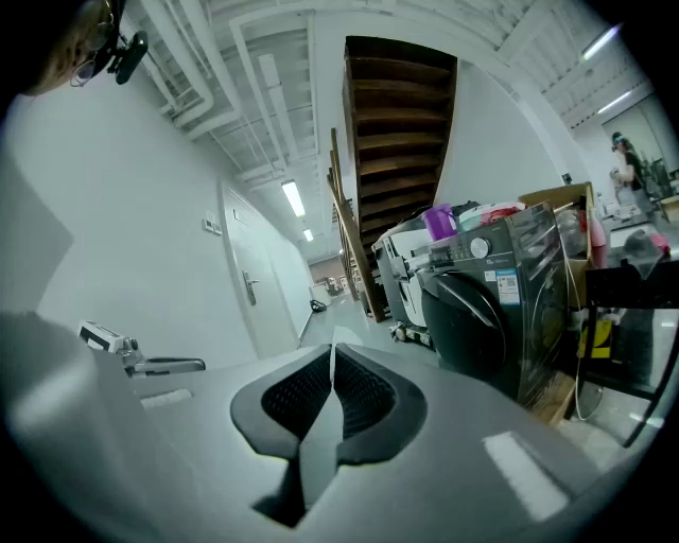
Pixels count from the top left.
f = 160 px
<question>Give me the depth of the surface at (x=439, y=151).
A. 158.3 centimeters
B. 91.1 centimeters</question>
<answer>A.</answer>
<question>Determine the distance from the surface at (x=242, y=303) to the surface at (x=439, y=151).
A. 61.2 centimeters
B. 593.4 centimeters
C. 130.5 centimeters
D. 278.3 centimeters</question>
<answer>D.</answer>
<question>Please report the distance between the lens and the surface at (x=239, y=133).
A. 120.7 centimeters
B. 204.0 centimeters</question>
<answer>A.</answer>
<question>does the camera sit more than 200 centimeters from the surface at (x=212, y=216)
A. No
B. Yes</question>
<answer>A.</answer>
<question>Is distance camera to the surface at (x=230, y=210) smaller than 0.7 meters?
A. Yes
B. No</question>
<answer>B.</answer>
